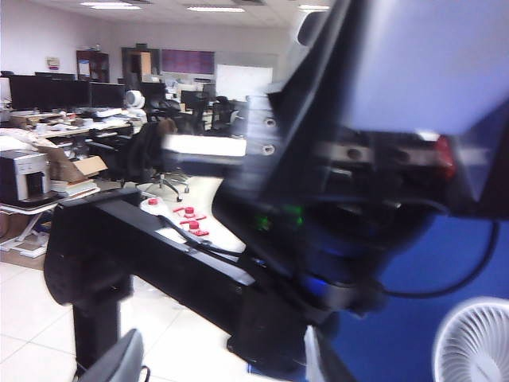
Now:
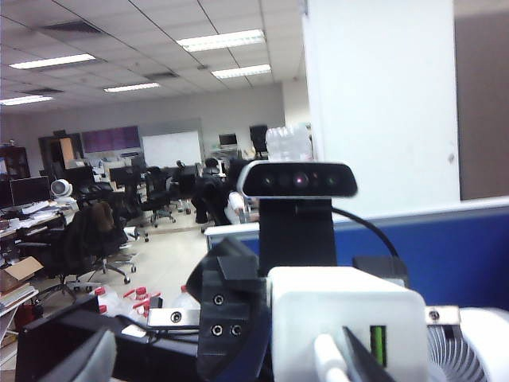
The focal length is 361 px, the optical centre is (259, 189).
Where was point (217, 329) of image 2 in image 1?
moved
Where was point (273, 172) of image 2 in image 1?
moved
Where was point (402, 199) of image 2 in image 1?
hidden
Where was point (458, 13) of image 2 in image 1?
out of view
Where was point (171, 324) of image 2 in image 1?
moved
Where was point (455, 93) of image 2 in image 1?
out of view
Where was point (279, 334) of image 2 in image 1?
moved
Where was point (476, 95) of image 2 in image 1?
out of view
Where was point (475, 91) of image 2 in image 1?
out of view
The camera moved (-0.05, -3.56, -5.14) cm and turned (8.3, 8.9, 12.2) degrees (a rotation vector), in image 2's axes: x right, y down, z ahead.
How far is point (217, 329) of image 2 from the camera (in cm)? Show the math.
Same point in image 1: it moved, so can't triangulate
Estimated depth ~ 16.4 cm
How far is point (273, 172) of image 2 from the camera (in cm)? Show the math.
Same point in image 1: it moved, so can't triangulate
Estimated depth ~ 21.8 cm
